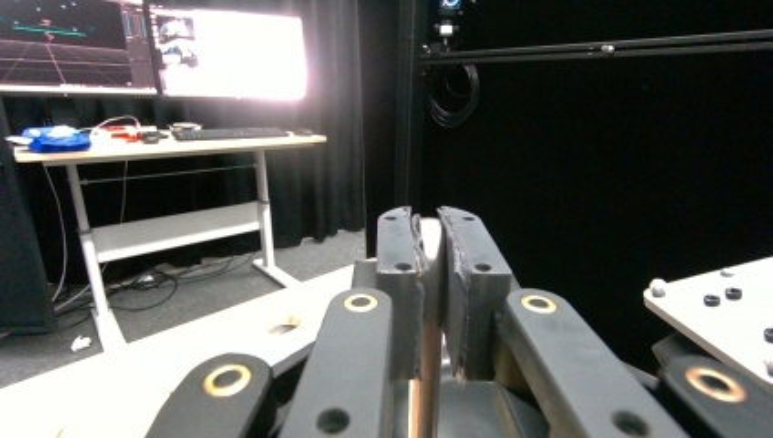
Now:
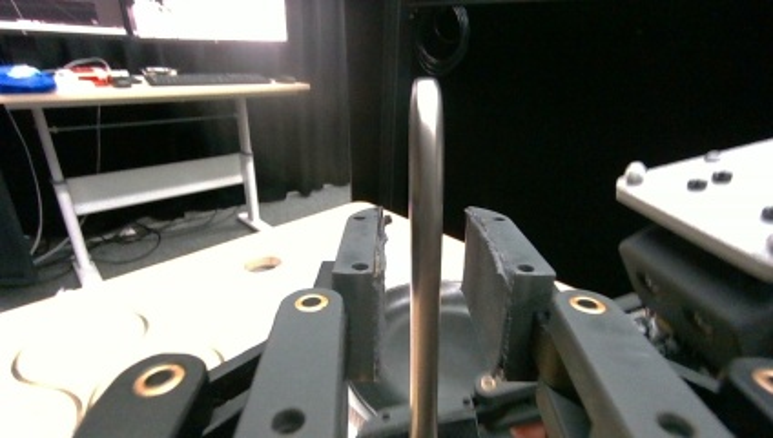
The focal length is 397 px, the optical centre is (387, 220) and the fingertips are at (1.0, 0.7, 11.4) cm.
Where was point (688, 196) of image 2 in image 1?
[704, 310]
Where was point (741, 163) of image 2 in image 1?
[750, 278]
